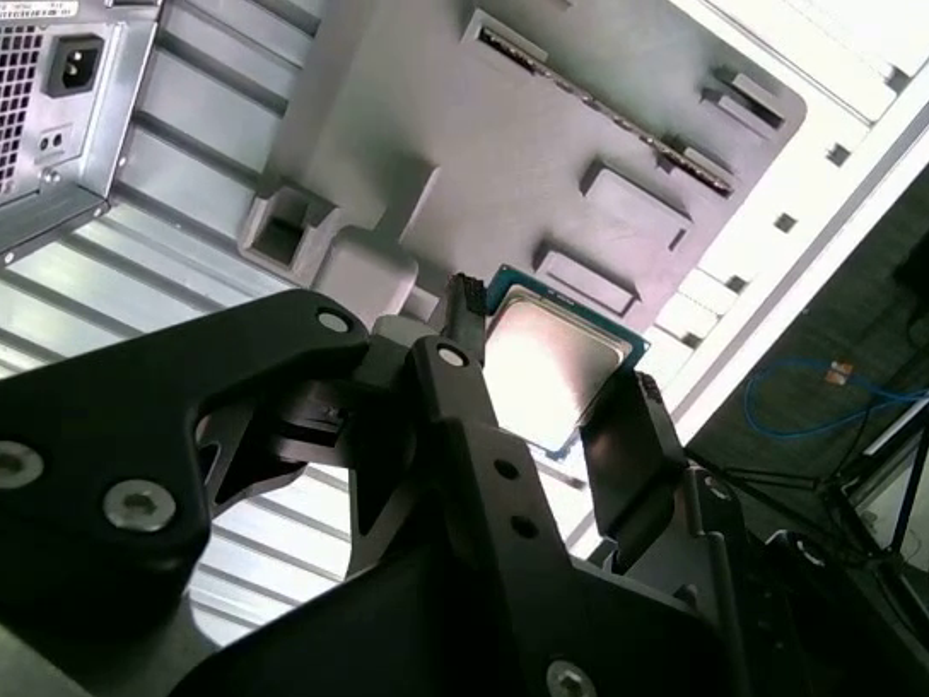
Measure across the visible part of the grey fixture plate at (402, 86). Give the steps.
Actual size ≈ 23.1 cm
Edge pixels: (293, 100), (756, 181)
Apparent size = √((756 - 293)² + (181 - 100)²) = 470 px
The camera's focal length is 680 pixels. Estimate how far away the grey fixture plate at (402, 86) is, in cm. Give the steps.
Distance from the camera = focal length · actual size / apparent size = 680 · 23.1 / 470 = 33.4 cm
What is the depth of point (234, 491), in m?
0.100
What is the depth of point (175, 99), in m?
0.327
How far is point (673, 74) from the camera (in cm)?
31.3
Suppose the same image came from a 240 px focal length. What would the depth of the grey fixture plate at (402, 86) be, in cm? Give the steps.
Distance from the camera = focal length · actual size / apparent size = 240 · 23.1 / 470 = 11.8 cm
